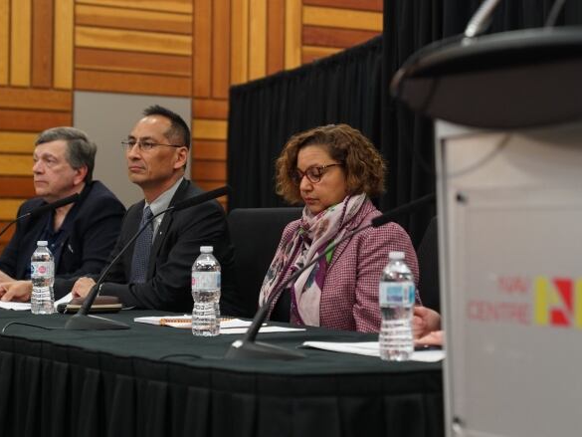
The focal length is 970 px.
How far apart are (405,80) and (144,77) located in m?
6.24

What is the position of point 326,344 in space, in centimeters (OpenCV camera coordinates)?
(7, 25, 192)

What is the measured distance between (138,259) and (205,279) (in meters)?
1.14

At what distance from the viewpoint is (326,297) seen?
9.41ft

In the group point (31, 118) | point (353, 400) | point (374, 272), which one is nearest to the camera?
point (353, 400)

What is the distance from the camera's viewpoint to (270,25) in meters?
7.50

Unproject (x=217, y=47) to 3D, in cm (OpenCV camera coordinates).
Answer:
(-56, -130, 739)

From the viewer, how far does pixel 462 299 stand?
1.18 m

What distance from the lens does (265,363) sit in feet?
5.49

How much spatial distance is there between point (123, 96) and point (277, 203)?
146 centimetres

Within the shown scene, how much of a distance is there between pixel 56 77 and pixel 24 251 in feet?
9.43

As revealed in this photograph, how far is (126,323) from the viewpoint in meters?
2.63

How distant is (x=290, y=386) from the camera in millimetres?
1522

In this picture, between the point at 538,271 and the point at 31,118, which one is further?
the point at 31,118

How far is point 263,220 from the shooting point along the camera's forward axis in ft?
12.1

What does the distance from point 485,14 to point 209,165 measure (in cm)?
643

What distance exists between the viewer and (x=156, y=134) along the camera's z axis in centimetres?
370

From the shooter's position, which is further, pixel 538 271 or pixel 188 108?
pixel 188 108

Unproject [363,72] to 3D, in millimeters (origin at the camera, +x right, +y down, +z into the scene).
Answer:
(420, -845, 5582)

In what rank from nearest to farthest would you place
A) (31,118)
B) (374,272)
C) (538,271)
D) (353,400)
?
1. (538,271)
2. (353,400)
3. (374,272)
4. (31,118)

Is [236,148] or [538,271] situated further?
[236,148]

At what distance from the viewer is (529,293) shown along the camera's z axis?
3.62 ft

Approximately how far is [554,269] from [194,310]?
136 cm
